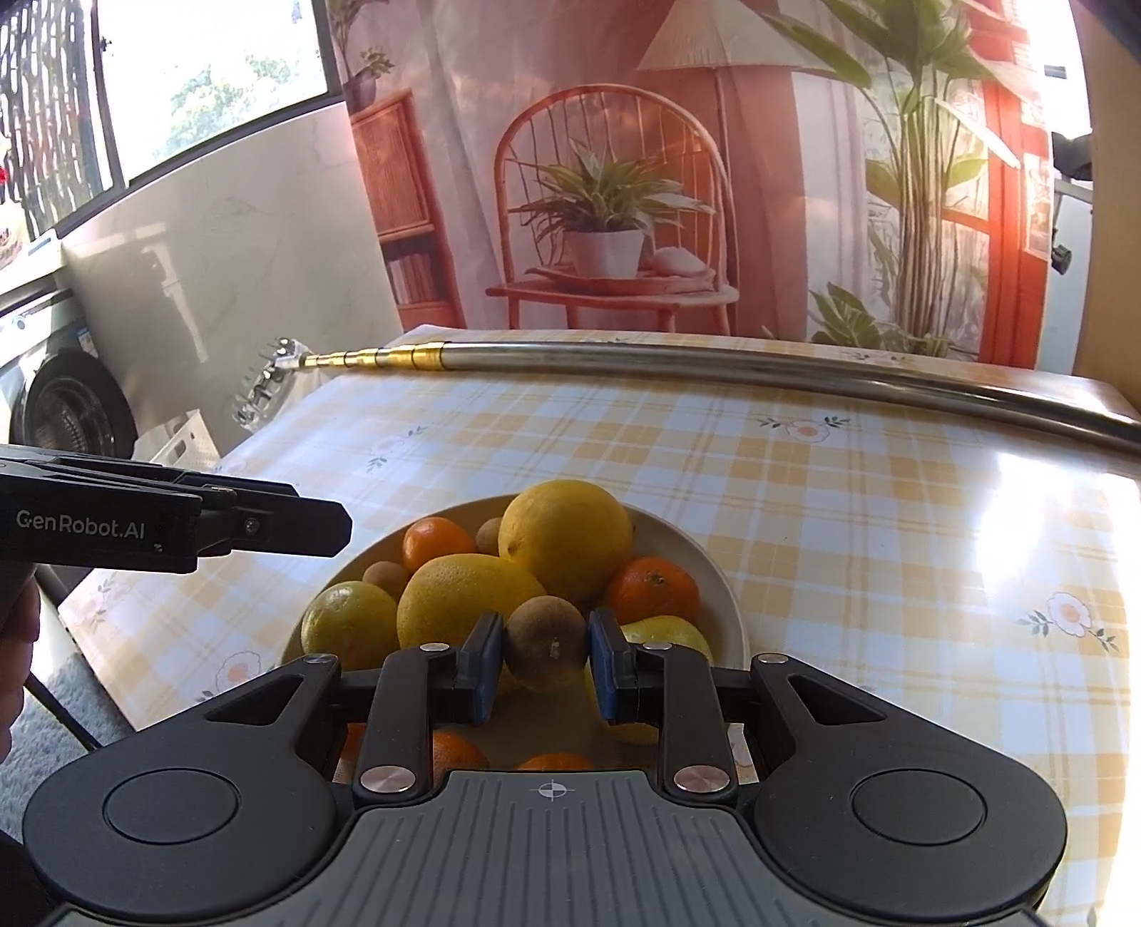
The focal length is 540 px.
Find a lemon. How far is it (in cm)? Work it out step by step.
Position in the image: (568, 533)
Endpoints: (516, 496), (616, 571)
Apparent span = √((616 - 516)² + (571 - 496)²) = 125 px
Physical span ≈ 5.4 cm
Distance = focal length × physical span / apparent span = 540 × 5.4 / 125 = 23.3 cm
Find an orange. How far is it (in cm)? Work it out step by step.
Position in the image: (429, 539)
Endpoints: (402, 551), (465, 530)
Apparent span = √((465 - 402)² + (551 - 530)²) = 66 px
Physical span ≈ 3.3 cm
Distance = focal length × physical span / apparent span = 540 × 3.3 / 66 = 27.0 cm
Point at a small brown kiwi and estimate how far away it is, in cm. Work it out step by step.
Position in the image: (544, 635)
Endpoints: (545, 596), (545, 691)
Apparent span = 691 - 596 = 95 px
Physical span ≈ 2.3 cm
Distance = focal length × physical span / apparent span = 540 × 2.3 / 95 = 13.1 cm
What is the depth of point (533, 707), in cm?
20.3
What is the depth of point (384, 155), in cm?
86.8
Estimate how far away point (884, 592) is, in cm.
21.7
